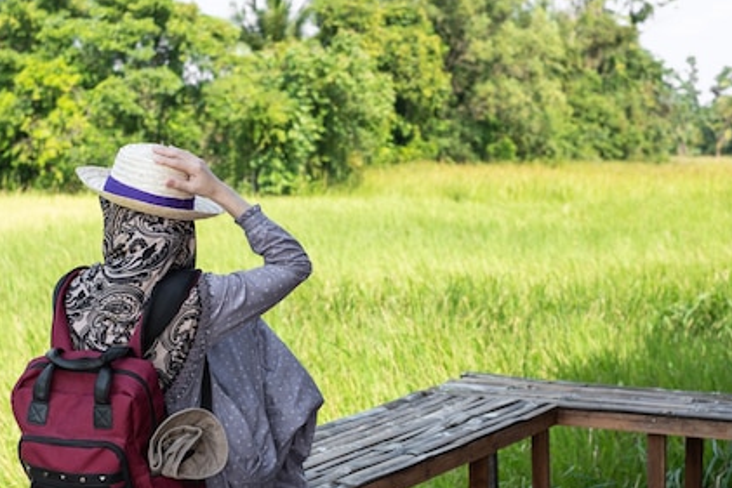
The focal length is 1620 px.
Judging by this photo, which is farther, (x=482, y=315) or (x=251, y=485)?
(x=482, y=315)

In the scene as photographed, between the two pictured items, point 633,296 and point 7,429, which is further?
point 633,296

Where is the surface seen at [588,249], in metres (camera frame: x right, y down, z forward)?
(1.73, 0.04, 12.67)

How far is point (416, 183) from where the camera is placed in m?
20.9

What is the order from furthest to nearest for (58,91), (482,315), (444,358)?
(58,91), (482,315), (444,358)

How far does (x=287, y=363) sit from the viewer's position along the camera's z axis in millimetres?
3300

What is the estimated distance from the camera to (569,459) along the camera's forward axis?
231 inches

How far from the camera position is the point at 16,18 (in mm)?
25027

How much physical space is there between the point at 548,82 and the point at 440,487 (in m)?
26.9

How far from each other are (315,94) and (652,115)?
14879 mm

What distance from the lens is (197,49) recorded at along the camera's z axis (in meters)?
23.9

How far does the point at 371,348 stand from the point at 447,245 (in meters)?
5.46

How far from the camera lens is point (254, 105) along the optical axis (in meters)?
22.8

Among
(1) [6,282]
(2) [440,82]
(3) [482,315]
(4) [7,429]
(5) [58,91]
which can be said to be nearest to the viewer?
(4) [7,429]

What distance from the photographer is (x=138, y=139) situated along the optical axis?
23.5 m

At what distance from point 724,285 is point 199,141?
14.9m

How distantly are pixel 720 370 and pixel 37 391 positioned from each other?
449 cm

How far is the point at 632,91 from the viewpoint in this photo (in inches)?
1386

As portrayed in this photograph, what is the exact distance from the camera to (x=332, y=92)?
78.1 feet

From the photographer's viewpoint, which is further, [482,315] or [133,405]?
[482,315]

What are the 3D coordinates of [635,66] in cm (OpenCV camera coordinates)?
(592, -390, 3580)

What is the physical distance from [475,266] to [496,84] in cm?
2106

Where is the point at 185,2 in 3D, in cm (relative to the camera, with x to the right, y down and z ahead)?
(-269, -360, 2415)
